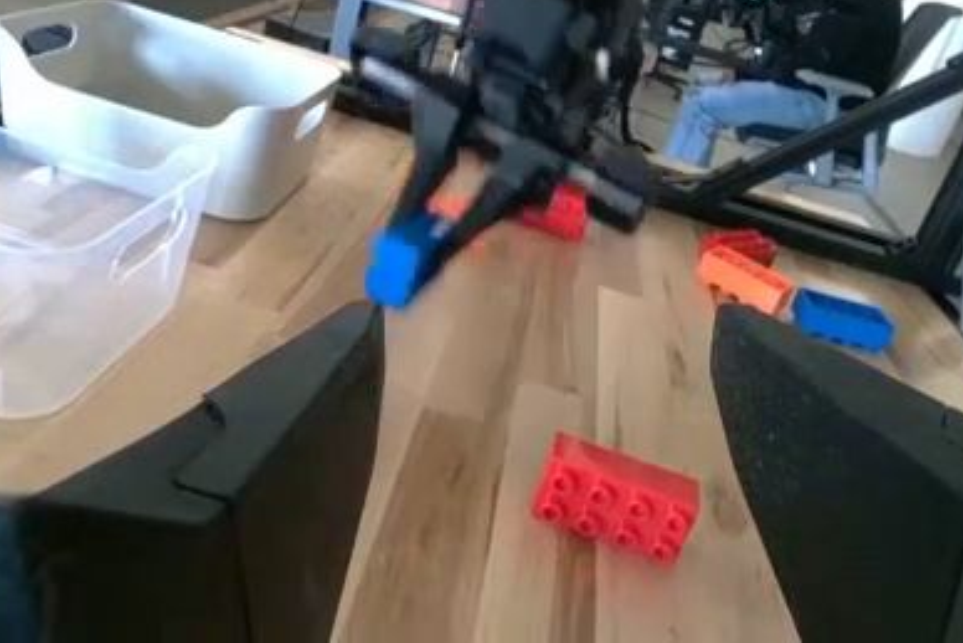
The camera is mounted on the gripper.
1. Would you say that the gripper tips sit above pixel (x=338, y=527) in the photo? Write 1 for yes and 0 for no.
1.
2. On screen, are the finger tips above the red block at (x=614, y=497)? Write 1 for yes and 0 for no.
1.
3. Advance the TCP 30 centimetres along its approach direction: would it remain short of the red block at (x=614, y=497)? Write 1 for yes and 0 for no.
0
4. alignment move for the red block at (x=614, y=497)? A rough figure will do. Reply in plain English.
Shift 4 centimetres right and 17 centimetres down.
